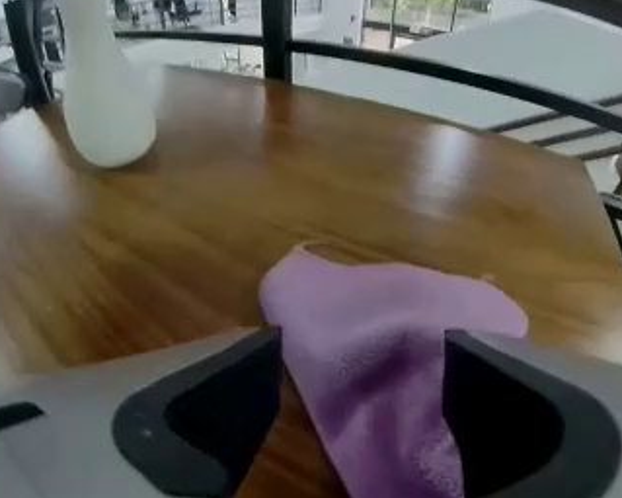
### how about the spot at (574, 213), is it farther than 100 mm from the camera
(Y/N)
Y

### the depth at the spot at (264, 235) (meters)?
0.239 m.

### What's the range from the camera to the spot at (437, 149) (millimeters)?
Depth: 332 mm.

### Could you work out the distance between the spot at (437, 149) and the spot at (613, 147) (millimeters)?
About 2019 mm apart.

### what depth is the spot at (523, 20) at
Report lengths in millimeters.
Approximately 1150 mm.

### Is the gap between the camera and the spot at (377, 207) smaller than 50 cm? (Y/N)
Y

